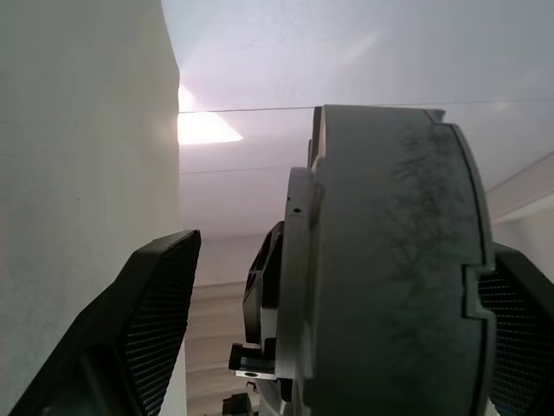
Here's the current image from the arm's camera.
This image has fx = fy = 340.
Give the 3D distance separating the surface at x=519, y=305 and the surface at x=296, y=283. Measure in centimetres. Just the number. 4.7
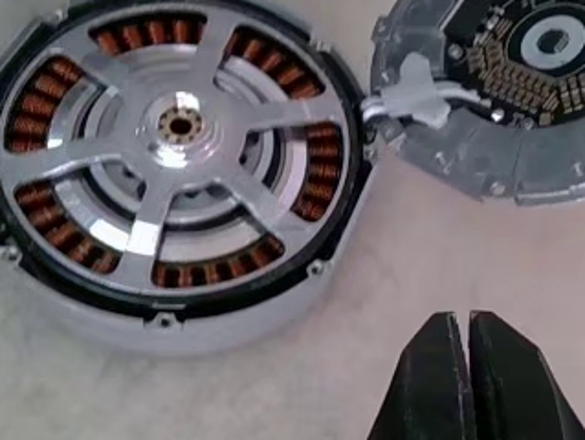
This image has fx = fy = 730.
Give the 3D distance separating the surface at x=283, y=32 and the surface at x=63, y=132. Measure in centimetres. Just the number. 5.8
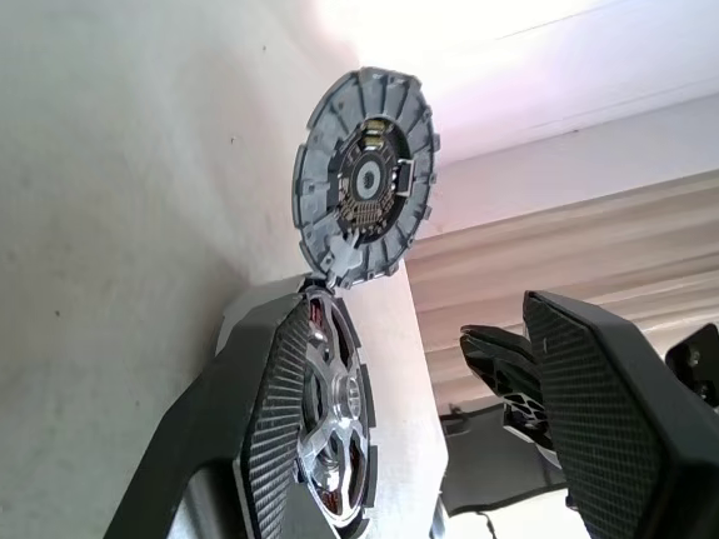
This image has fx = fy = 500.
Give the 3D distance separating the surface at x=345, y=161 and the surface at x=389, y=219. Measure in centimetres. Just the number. 3.7
